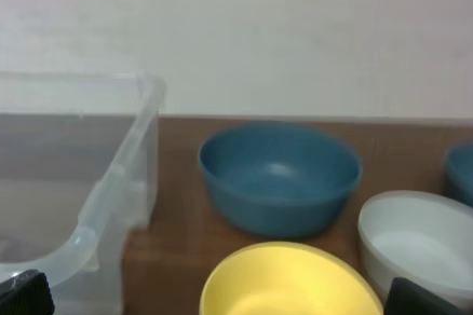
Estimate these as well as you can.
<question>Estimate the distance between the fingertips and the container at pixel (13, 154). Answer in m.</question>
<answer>0.392 m.</answer>
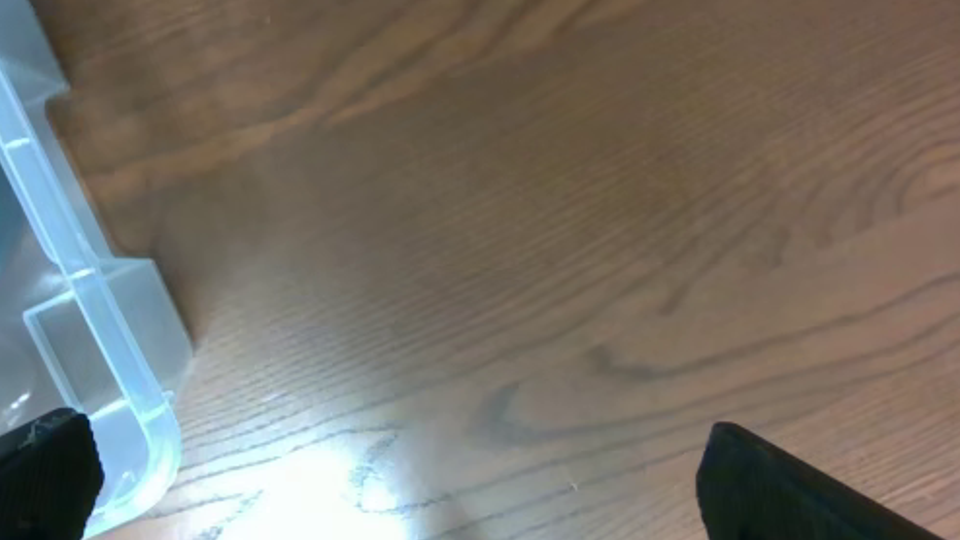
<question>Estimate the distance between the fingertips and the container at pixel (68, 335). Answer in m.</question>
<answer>0.305 m.</answer>
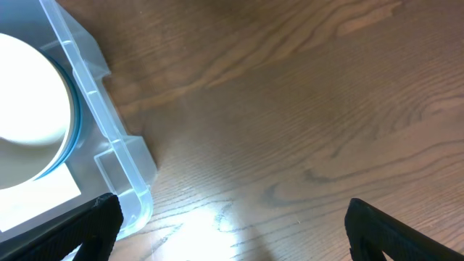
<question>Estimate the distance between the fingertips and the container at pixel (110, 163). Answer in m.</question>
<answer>0.305 m.</answer>
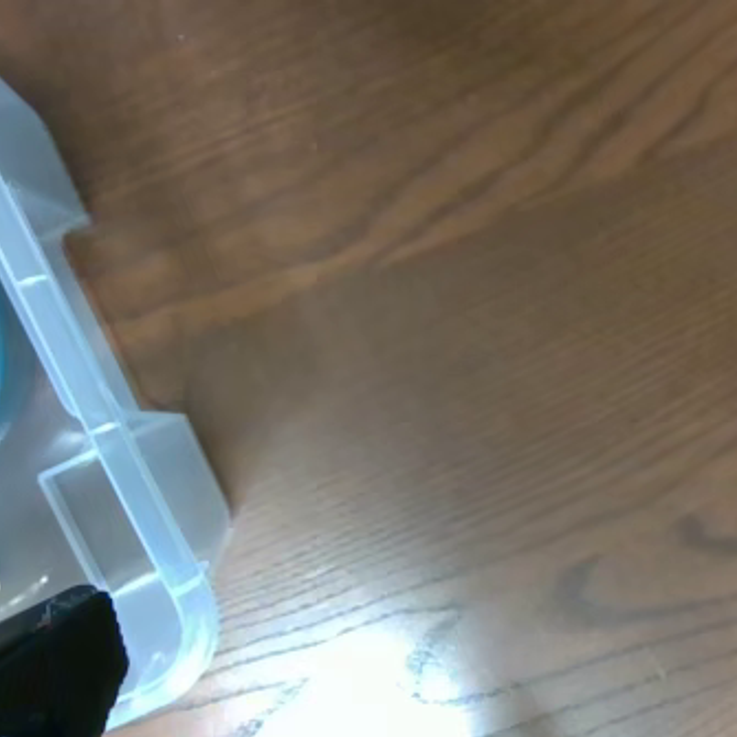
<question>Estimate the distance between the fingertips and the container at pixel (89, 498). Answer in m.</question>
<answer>0.305 m.</answer>
